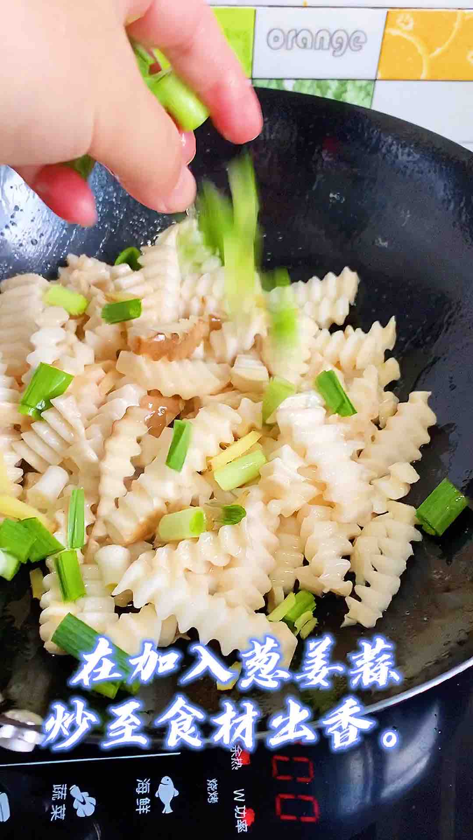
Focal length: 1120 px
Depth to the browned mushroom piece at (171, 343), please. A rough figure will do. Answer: 457 mm
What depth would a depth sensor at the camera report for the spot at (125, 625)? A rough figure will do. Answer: 399 mm
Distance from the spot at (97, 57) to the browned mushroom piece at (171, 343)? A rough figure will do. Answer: 161 mm
